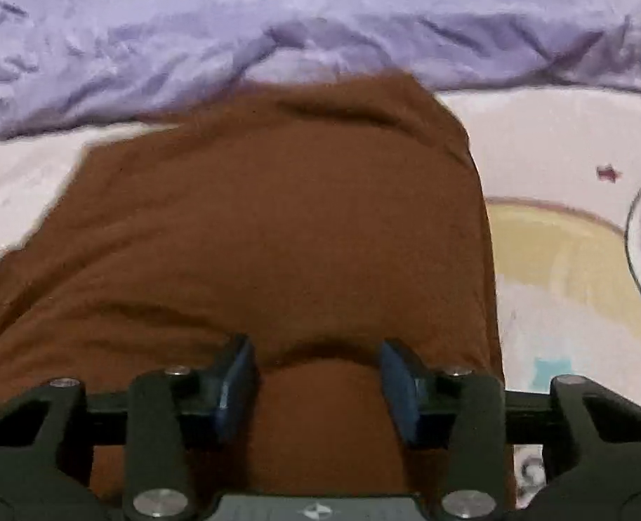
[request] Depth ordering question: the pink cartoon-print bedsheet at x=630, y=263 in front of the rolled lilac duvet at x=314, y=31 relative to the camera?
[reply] Yes.
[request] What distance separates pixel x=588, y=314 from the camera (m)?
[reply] It's about 0.269 meters away.
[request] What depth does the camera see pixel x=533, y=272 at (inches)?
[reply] Roughly 11.9 inches.
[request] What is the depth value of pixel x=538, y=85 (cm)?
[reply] Around 52.9 centimeters.
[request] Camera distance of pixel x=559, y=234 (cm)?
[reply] Depth: 32.8 centimeters.
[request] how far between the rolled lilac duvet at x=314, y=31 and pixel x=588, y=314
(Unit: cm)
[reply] ~46.0 centimeters
